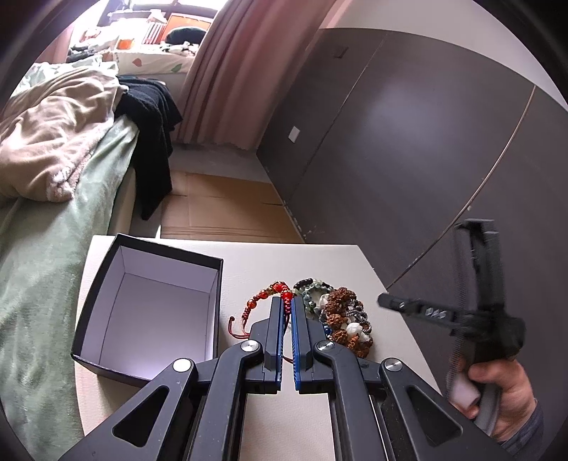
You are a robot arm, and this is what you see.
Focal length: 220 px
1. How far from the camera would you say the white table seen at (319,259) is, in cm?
The camera is 34.0 cm from the white table seen at (319,259).
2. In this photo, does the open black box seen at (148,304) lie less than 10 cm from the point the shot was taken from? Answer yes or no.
no
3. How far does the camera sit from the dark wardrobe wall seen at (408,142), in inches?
24.5 in, roughly.
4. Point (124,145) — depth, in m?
I'd say 0.366 m.
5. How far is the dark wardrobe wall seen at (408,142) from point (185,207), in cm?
Best guess: 97.0 cm.
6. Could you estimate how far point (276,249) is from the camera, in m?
0.316 m or so.
